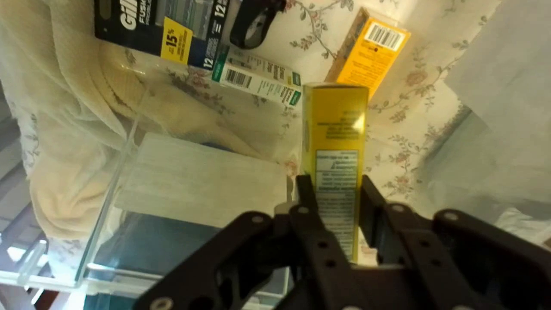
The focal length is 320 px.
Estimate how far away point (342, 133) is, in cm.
14.8
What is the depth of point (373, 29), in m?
0.330
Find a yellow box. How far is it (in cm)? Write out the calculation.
Position in the image: (376, 40)
Endpoints: (343, 43), (389, 68)
Span in the image = √((389 − 343)² + (68 − 43)²) = 52 px
Physical span ≈ 6.0 cm
Depth = focal length × physical span ÷ span in the image = 320 × 6.0 ÷ 52 = 36.9 cm
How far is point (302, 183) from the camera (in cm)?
15.5
